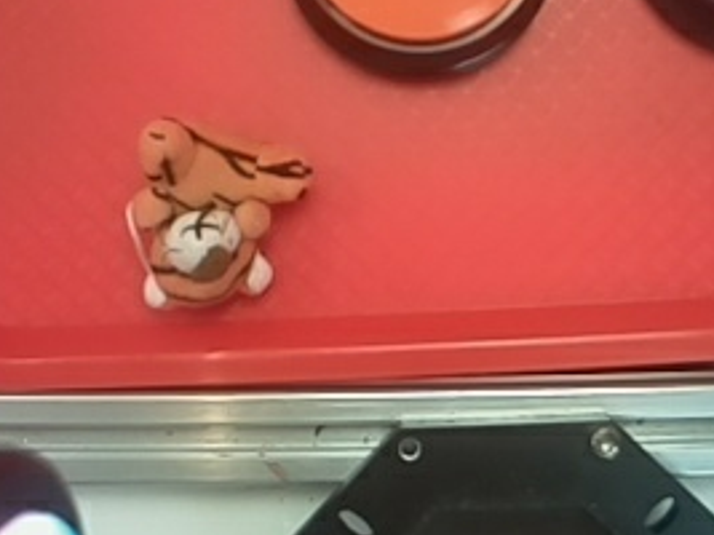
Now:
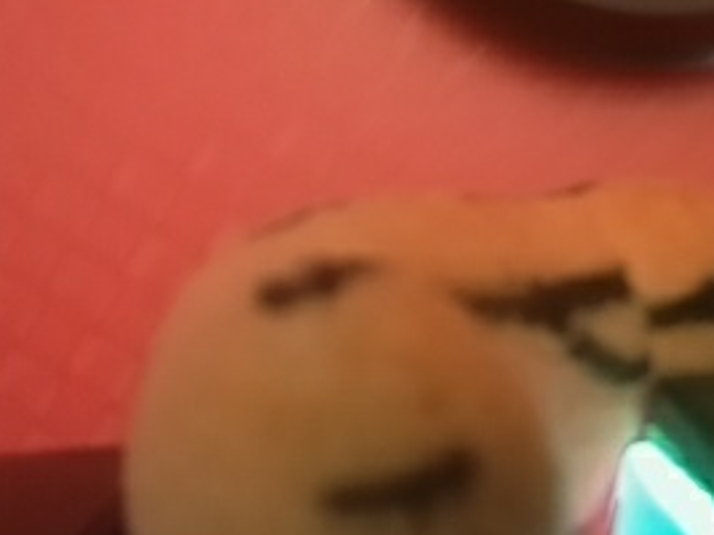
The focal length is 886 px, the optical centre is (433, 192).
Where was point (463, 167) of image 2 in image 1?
[335, 98]
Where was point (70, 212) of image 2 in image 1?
[163, 83]
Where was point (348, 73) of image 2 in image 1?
[294, 48]
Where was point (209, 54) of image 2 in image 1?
[237, 28]
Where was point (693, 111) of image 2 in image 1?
[438, 94]
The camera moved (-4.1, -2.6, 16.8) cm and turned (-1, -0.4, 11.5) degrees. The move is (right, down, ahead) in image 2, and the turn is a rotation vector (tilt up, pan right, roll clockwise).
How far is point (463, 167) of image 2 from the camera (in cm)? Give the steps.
Same point in image 1: (335, 98)
Lens distortion: small
Without the rotation = (335, 98) rotated by (1, 0.4, -11.5) degrees = (323, 103)
Shift in x = 323 - 463 = -140 px
Pixels from centre = 323 - 433 = -110 px
Depth = (focal length * move right - pixels from centre * move ahead) / shift = (886 * (-4.1) - (-110) * 16.8) / (-140) = (-3632.6 - (-1848)) / (-140) = -1784.6 / (-140) = 12.7 cm
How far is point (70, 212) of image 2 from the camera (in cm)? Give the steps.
Same point in image 1: (163, 83)
Lens distortion: small
Without the rotation = (163, 83) rotated by (1, 0.4, -11.5) degrees = (151, 123)
Shift in y = 123 - 212 = -89 px
Pixels from centre = 123 - 192 = -69 px
Depth = (focal length * move down - pixels from centre * move ahead) / shift = (886 * (-2.6) - (-69) * 16.8) / (-89) = (-2303.6 - (-1159.2)) / (-89) = -1144.4 / (-89) = 12.9 cm
